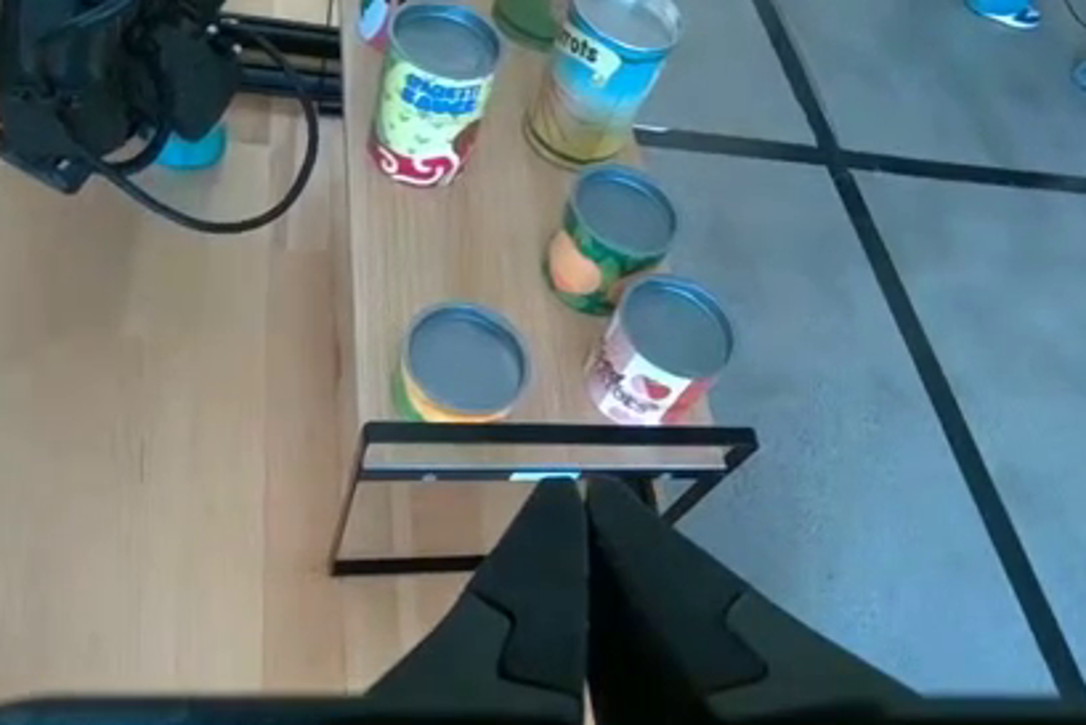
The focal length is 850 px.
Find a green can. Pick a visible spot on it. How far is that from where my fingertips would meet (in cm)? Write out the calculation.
Where the fingertips would meet: at (570, 527), depth ≈ 10.9 cm
Green can: at (612, 242), depth ≈ 45.2 cm
Ahead = object depth - fingertip depth = 45.2 - 10.9 = 34.3 cm
Right of the fingertips ≈ 5.5 cm
Down from the fingertips ≈ -9.2 cm
Distance = √(ahead² + right² + down²) = √(34.3² + 5.5² + (-9.2)²) = 35.9 cm
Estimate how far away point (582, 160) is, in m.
0.545
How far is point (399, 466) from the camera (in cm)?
40.9
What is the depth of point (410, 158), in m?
0.493
